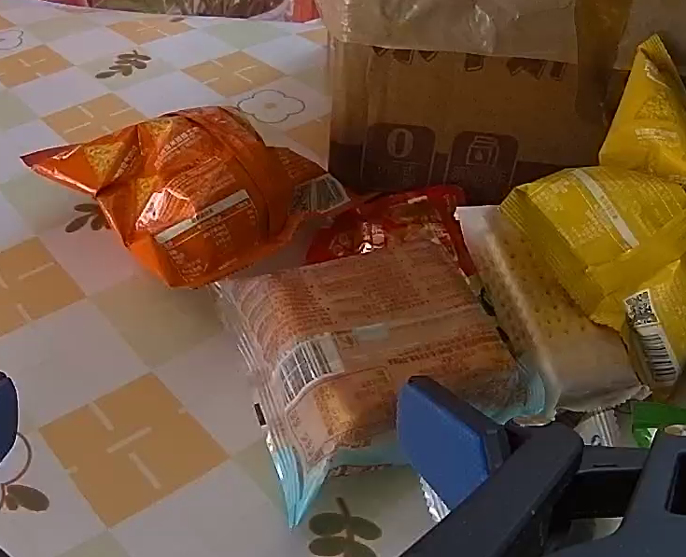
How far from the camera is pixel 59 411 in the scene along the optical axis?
26.1cm

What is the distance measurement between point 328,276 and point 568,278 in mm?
100

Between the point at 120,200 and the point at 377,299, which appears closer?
the point at 377,299

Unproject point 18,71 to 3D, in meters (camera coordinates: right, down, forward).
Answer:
(-0.234, -0.151, 0.454)

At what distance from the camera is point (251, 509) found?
24.3 cm

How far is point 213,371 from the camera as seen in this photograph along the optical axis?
0.286 meters

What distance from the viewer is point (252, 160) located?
1.011 ft

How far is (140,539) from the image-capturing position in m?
0.228

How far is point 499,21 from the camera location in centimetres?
29.5

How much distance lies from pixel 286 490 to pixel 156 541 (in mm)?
49

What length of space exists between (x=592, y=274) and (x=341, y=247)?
0.395 feet

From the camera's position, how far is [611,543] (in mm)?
71

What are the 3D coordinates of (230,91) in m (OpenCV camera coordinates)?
(-0.074, -0.125, 0.451)

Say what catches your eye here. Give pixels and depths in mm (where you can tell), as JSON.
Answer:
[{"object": "orange pack", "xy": [190, 196], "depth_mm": 291}, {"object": "small red pack", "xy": [391, 224]}, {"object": "clear-wrapped biscuit pack", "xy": [368, 336]}, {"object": "pale cracker slab", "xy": [545, 327], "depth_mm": 276}, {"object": "yellow bag", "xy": [638, 224], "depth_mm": 259}]

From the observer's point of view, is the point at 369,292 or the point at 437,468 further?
the point at 369,292

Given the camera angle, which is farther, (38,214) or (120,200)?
(38,214)

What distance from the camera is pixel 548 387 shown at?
0.263 metres

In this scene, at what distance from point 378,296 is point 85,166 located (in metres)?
0.151
